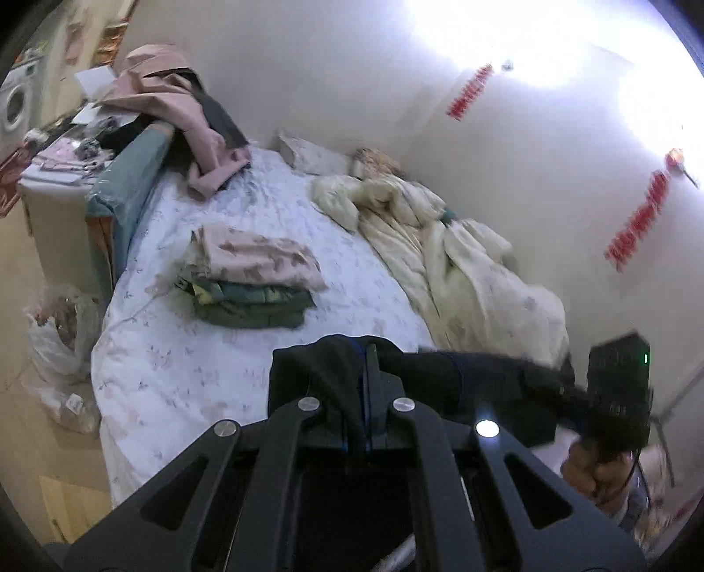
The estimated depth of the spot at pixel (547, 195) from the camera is 0.93 m.
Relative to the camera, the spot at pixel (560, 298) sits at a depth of 0.87 m.
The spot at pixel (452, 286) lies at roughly 0.85 m from the camera.
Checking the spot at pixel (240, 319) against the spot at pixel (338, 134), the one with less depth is the spot at pixel (240, 319).
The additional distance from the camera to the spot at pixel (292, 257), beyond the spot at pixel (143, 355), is 0.24 m.
